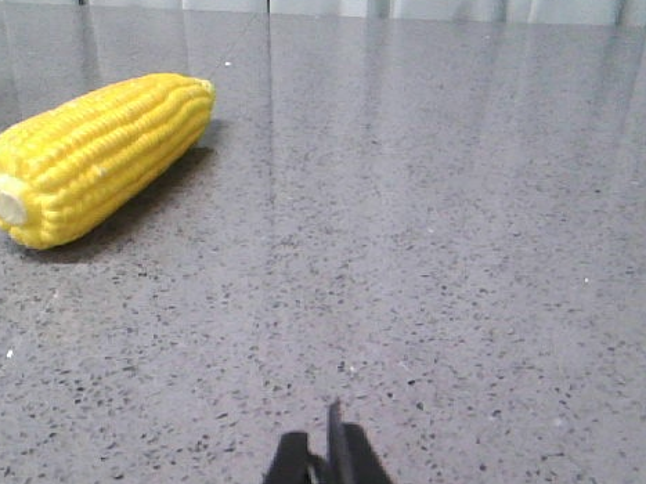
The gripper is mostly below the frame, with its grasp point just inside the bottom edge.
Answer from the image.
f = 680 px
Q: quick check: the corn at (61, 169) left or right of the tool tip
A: left
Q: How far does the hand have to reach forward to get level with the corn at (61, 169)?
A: 6.6 in
